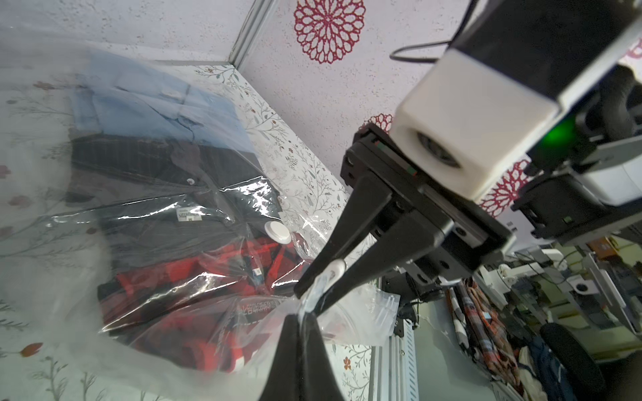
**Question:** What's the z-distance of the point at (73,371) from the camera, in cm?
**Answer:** 19.1

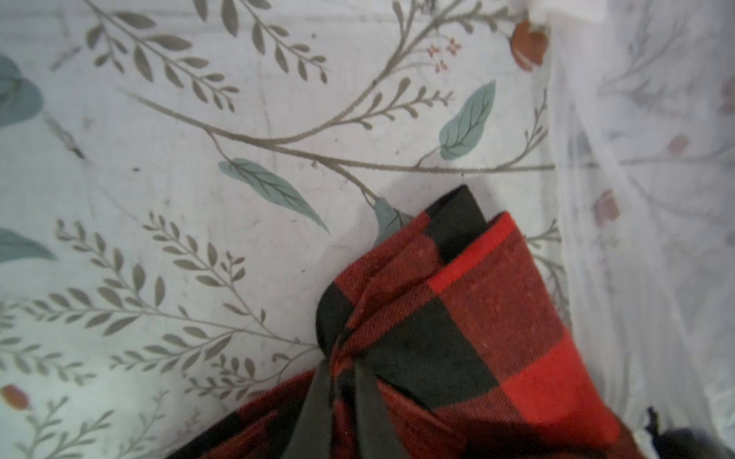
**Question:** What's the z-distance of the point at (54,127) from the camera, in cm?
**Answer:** 7.2

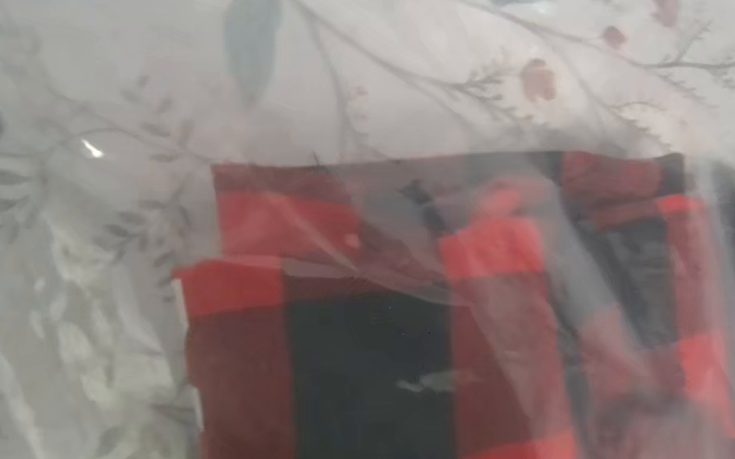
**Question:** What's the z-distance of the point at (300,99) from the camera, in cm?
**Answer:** 15.1

